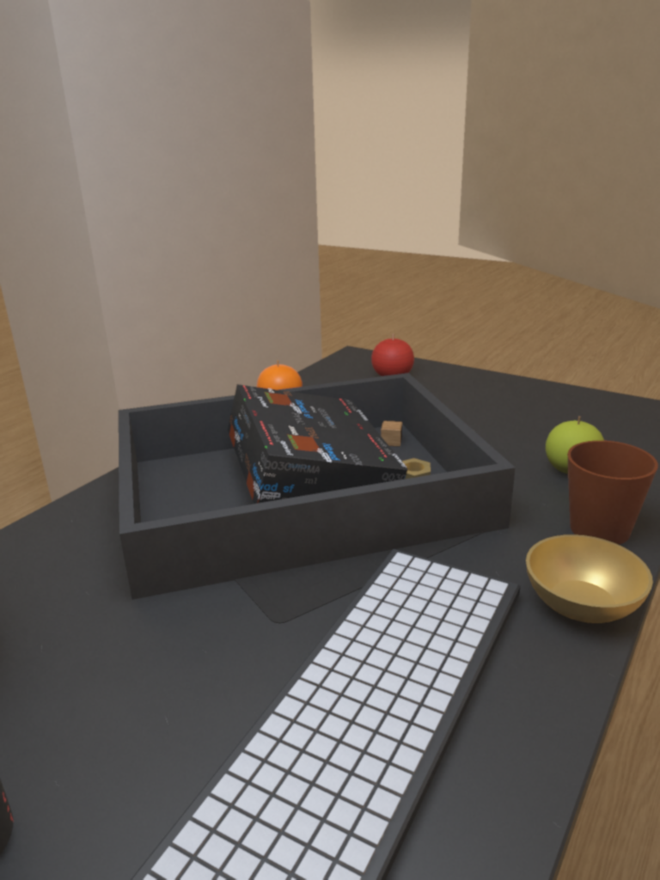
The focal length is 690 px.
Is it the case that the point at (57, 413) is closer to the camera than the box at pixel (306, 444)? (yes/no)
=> no
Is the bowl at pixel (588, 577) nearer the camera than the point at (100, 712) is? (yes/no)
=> no
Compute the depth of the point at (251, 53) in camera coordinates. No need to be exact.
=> approx. 170 cm
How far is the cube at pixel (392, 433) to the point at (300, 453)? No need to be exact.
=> approx. 24 cm
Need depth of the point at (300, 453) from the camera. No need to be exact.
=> approx. 71 cm
